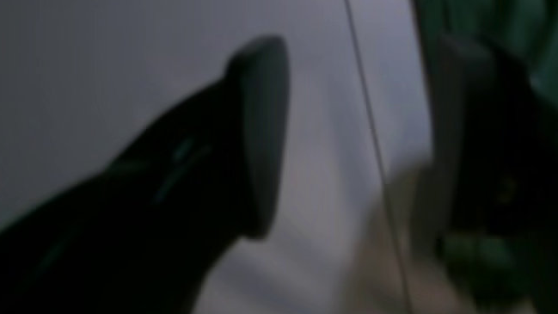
**Camera-to-pixel [375, 15] range (cm)?**
About 24.1 cm

**How far away from the viewer does pixel [381, 158] sit (cm)?**
About 23.2 cm

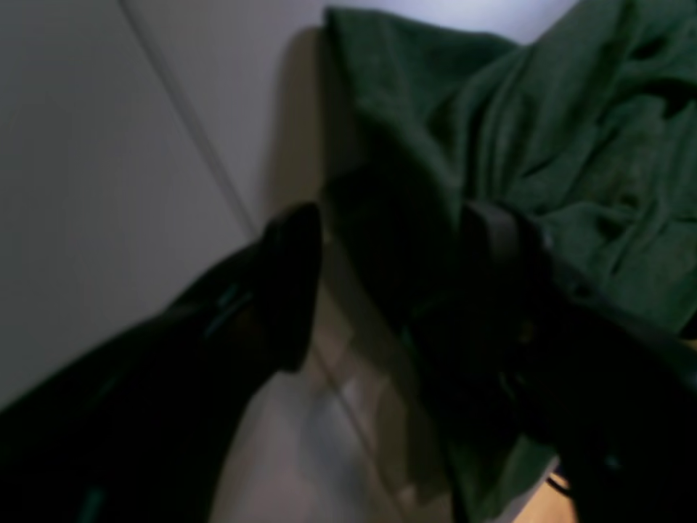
**Camera-to-pixel [315, 384] range (cm)?**
About 14.7 cm

**How far away from the viewer does pixel [135, 298] sit (cm)?**
About 12.3 cm

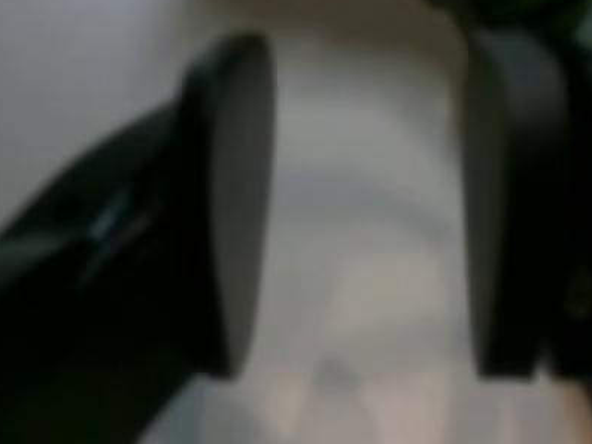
**Camera-to-pixel [84, 82] range (cm)?**
About 14.5 cm

**How far away from the viewer does pixel [313, 318] sit (cm)?**
About 16.2 cm

